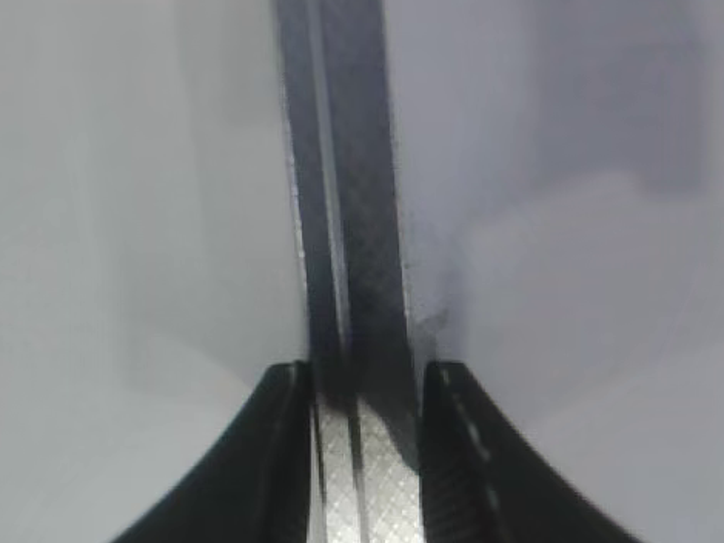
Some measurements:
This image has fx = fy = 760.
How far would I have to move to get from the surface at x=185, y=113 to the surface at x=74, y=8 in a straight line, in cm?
2 centimeters

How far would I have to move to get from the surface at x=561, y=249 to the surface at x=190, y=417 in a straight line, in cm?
7 centimeters

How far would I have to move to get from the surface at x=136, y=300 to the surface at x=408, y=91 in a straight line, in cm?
5 centimeters

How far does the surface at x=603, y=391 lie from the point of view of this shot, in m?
0.13 meters

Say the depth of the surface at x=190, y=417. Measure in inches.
5 inches

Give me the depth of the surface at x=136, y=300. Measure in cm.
12 centimeters

